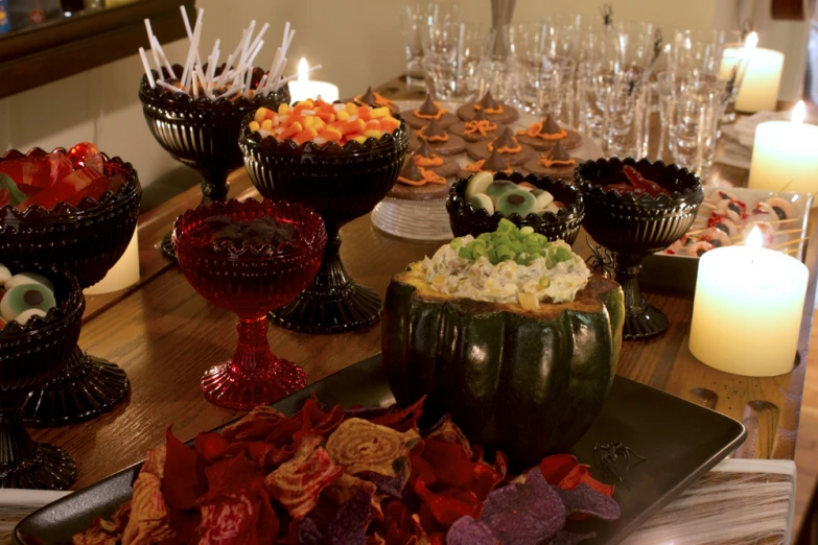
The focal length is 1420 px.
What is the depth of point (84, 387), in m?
1.019
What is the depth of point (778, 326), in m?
1.084
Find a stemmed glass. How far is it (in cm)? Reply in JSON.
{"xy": [250, 291], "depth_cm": 98.9}
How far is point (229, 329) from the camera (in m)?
1.140
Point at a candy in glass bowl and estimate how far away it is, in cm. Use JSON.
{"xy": [331, 187], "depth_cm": 109.0}
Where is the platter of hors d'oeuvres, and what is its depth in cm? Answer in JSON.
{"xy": [746, 217], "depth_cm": 129.2}
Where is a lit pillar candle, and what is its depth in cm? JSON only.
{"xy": [748, 309], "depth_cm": 108.5}
